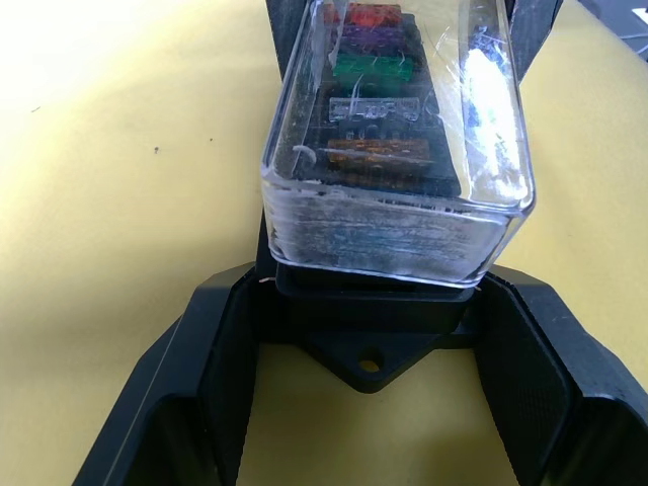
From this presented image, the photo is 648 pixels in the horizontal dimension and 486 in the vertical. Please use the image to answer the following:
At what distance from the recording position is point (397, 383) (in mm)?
90

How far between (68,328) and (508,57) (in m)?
0.114

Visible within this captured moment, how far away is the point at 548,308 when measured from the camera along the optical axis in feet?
0.226

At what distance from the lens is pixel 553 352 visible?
61 millimetres

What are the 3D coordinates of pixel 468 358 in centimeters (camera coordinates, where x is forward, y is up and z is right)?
(9.2, -2.7, 3.4)

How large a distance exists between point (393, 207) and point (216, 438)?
4.5cm

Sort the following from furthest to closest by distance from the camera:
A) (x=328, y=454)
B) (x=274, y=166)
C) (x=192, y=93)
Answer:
1. (x=192, y=93)
2. (x=328, y=454)
3. (x=274, y=166)

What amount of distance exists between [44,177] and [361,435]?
0.120 m

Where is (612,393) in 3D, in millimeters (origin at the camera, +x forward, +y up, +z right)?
(55, -21, 41)

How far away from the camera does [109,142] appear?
0.427 feet

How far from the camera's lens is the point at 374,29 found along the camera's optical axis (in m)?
0.087

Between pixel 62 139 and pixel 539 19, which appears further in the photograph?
pixel 62 139

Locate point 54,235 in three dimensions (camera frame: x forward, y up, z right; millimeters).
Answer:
(111, 2, -76)

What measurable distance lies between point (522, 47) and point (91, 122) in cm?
13.3

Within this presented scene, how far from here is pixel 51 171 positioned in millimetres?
124

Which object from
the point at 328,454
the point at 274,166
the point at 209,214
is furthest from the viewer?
the point at 209,214

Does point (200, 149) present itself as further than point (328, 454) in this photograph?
Yes

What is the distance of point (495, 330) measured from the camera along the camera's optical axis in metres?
0.078

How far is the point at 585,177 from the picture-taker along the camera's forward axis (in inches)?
4.96

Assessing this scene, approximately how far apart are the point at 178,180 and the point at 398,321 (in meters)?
0.090

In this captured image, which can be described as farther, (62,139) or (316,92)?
(62,139)

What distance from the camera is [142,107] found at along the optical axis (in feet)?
0.478
